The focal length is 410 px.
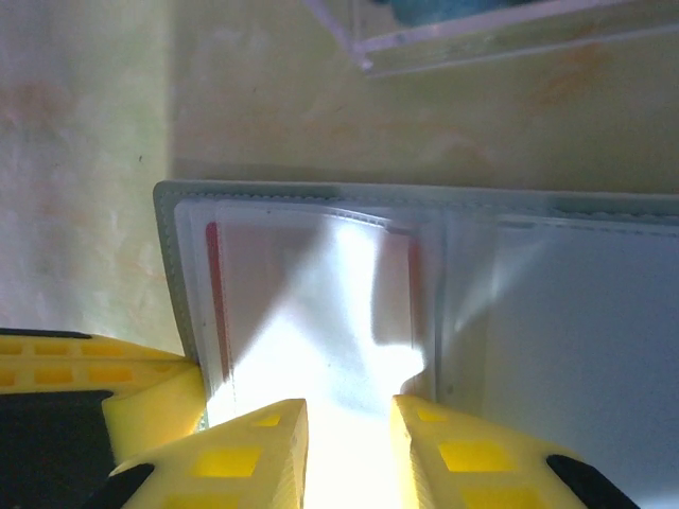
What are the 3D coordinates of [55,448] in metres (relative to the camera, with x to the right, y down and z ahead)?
(-0.060, 0.040, 0.085)

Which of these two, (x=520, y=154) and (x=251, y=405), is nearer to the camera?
(x=520, y=154)

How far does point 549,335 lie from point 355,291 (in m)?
0.039

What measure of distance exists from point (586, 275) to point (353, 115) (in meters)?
0.055

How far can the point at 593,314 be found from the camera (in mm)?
71

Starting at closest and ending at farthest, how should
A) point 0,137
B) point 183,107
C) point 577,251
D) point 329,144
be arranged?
point 577,251 < point 329,144 < point 183,107 < point 0,137

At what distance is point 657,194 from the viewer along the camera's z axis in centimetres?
6.5

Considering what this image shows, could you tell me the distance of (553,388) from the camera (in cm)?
7.7

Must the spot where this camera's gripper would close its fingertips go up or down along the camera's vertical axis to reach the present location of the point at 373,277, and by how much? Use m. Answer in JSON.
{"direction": "up", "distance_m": 0.032}

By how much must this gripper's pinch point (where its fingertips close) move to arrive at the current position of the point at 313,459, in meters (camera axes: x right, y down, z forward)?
(-0.010, 0.020, 0.021)

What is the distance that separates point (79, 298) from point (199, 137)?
10.4 centimetres

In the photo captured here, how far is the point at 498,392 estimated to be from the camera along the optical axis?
83 millimetres

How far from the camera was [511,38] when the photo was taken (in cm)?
7.0

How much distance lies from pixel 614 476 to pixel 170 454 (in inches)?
3.12

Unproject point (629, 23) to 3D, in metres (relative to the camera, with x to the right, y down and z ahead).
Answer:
(0.043, -0.035, 0.062)

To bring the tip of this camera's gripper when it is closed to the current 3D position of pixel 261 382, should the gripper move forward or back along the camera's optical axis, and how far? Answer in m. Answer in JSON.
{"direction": "forward", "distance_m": 0.023}

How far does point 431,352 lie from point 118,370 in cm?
8.1

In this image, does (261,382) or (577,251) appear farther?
(261,382)

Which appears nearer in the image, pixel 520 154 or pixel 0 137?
pixel 520 154

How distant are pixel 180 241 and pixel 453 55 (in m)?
0.084

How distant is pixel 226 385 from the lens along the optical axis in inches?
4.84

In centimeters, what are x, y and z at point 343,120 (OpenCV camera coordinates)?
(0.0, -2.9, 9.0)

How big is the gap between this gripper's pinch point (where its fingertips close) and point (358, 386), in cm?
0.8

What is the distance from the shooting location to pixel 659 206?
2.58 inches

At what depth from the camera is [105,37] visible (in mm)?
122

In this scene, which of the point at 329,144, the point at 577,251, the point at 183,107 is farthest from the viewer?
the point at 183,107

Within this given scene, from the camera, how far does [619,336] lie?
69mm
